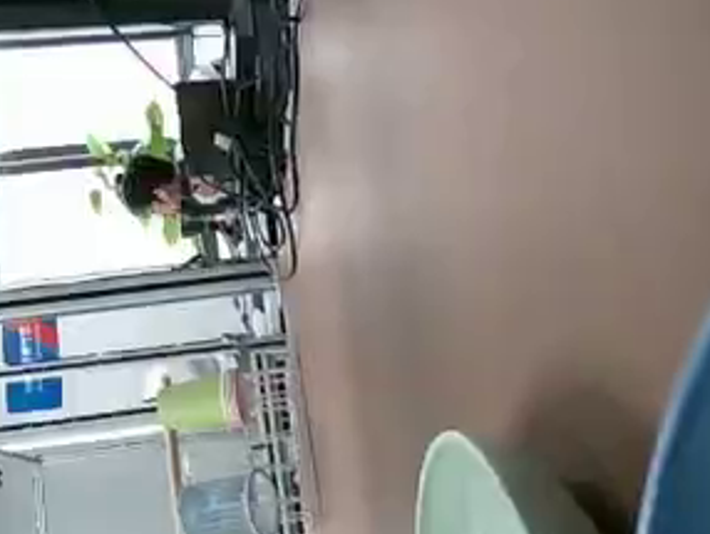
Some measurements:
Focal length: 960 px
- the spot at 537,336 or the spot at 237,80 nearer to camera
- The spot at 537,336, it seems.
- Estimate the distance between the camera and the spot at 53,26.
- It's about 42.8 in away.
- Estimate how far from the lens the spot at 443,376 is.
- Roughly 15.4 in.
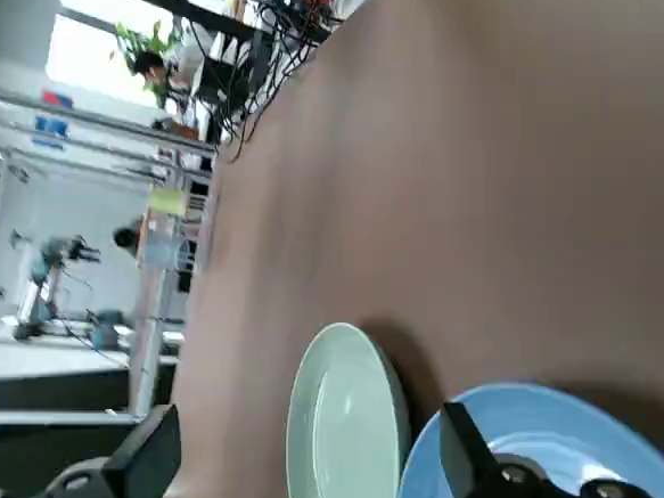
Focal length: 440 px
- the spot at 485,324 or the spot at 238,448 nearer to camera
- The spot at 485,324, it seems.
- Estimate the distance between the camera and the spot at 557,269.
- It's about 9.0 in away.
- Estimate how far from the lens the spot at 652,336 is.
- Roughly 7.2 in.
